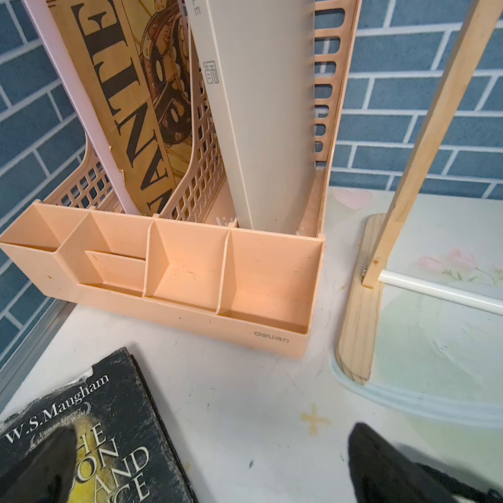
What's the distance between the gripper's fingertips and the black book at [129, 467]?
180 millimetres

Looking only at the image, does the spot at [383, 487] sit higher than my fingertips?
no

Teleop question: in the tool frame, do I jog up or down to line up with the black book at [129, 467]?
down

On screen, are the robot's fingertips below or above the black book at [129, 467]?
above

